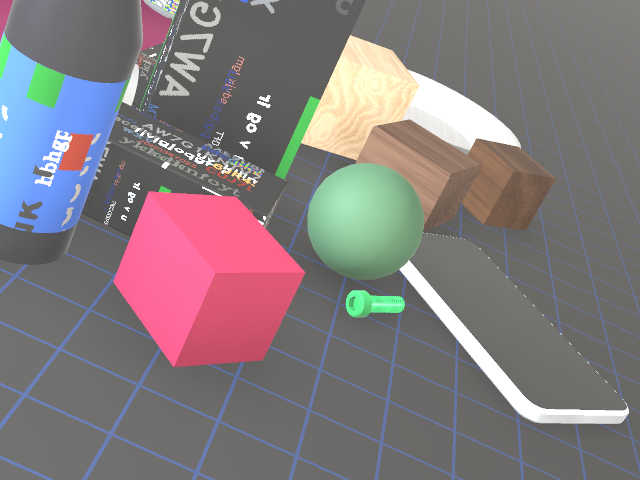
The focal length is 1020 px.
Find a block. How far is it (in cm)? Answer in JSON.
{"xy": [206, 279], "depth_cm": 36.2}
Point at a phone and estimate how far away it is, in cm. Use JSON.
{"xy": [509, 336], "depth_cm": 49.9}
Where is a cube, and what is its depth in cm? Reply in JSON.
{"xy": [506, 185], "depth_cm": 63.2}
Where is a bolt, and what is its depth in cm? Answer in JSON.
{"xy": [372, 304], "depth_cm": 46.7}
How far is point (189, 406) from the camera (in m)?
0.36
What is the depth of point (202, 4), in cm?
45.0
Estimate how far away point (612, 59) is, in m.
1.45
